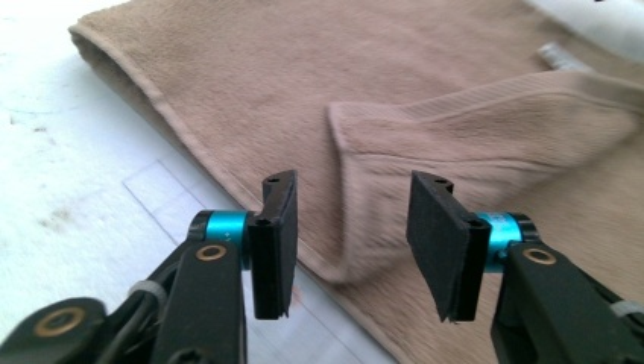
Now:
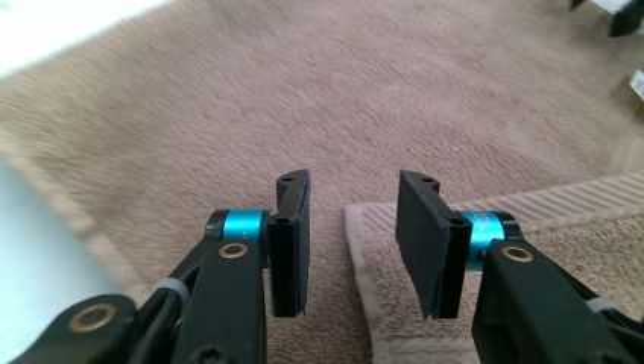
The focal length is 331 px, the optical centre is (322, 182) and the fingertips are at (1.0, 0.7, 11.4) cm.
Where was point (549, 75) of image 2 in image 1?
[484, 42]
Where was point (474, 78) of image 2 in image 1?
[427, 39]
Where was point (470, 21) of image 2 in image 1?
[427, 5]
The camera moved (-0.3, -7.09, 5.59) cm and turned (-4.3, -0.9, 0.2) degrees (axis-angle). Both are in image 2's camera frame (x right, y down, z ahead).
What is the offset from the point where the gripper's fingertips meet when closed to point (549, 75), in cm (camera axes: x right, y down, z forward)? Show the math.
Same point in image 1: (484, 42)
Lens distortion: small
Without the rotation = (484, 42) rotated by (4.3, 0.9, -0.2) degrees = (496, 10)
Shift in y = 10 - 75 = -65 px
Pixels from centre = 10 - 182 = -172 px
Depth = (focal length * move down - pixels from centre * move ahead) / shift = (331 * (-7.09) - (-172) * 5.59) / (-65) = (-2346.79 - (-961.48)) / (-65) = -1385.31 / (-65) = 21.3 cm
Right of the camera = (x - centre x) * depth / focal length = (549 - 322) * 21.3 / 331 = 14.6 cm
Down from the camera = (y - centre y) * depth / focal length = (75 - 182) * 21.3 / 331 = -6.9 cm
Offset = (right, down, depth) - fingertips = (14.6, -6.9, 21.3) - (1.0, 0.7, 11.4) = (13.6, -7.6, 9.9) cm
Between the fingers? no
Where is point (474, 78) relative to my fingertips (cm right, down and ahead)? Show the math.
Same point in image 1: (427, 39)
Lens distortion: small
Without the rotation = (427, 39) rotated by (4.3, 0.9, -0.2) degrees = (436, 7)
Shift in y = 7 - 78 = -71 px
Pixels from centre = 7 - 182 = -175 px
Depth = (focal length * move down - pixels from centre * move ahead) / shift = (331 * (-7.09) - (-175) * 5.59) / (-71) = (-2346.79 - (-978.25)) / (-71) = -1368.54 / (-71) = 19.3 cm
Right of the camera = (x - centre x) * depth / focal length = (474 - 322) * 19.3 / 331 = 8.9 cm
Down from the camera = (y - centre y) * depth / focal length = (78 - 182) * 19.3 / 331 = -6.1 cm
Offset = (right, down, depth) - fingertips = (8.9, -6.1, 19.3) - (1.0, 0.7, 11.4) = (7.9, -6.8, 7.9) cm
Between the fingers? no
